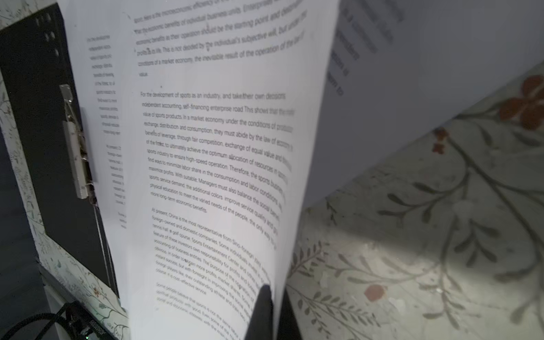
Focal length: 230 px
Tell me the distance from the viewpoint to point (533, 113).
7.2 centimetres
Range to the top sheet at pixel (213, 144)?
14.1 centimetres
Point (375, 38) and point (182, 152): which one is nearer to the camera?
Point (375, 38)
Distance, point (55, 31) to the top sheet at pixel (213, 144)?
23.0 centimetres
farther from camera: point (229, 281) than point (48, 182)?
No
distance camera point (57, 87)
25.7 centimetres
